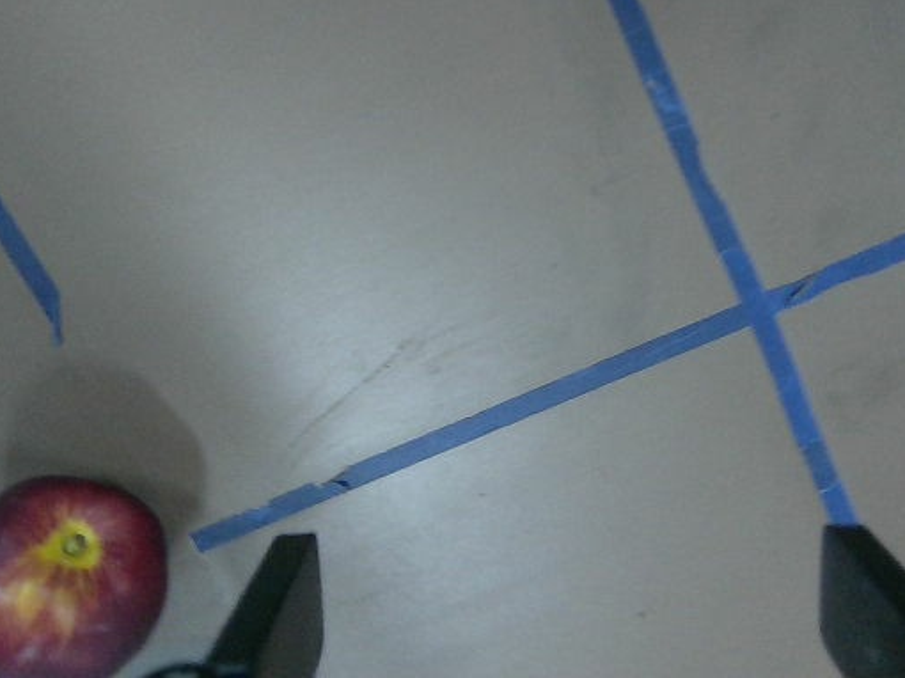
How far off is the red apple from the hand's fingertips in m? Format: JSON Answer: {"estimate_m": 0.211}
